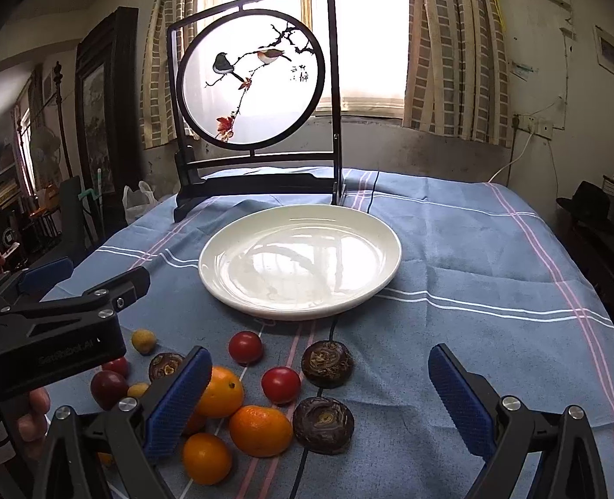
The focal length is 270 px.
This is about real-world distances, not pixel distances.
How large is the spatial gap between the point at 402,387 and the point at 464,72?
39.90 inches

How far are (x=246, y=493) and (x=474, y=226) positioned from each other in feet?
1.65

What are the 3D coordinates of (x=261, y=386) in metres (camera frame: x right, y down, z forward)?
(-0.040, 0.116, 0.205)

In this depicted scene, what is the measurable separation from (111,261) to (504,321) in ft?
2.00

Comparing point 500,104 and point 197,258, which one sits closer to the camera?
point 197,258

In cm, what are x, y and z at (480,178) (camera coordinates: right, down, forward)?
(75.1, -33.0, 96.7)

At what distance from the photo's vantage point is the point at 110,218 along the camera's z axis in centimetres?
141.7

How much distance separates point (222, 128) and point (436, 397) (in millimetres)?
553

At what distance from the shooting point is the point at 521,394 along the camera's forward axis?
6.01 inches

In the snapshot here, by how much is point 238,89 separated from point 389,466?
58.4 centimetres

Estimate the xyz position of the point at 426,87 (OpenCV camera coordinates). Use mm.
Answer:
(424, -607, 783)

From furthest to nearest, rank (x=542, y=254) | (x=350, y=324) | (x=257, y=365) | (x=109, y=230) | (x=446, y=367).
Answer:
(x=109, y=230) → (x=542, y=254) → (x=350, y=324) → (x=257, y=365) → (x=446, y=367)

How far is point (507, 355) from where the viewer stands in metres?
0.19

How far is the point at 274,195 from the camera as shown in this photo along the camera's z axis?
1.928ft

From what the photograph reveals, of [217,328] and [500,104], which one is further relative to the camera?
[500,104]

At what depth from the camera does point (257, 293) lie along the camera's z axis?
11.82 inches

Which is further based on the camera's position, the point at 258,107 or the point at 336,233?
the point at 258,107

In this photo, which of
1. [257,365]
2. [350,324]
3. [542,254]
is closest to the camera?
[257,365]

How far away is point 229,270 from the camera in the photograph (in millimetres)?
341

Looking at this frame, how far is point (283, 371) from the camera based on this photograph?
19.2 centimetres

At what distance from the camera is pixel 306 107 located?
1.469ft

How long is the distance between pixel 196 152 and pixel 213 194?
37.48 inches

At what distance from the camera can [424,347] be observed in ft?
0.73
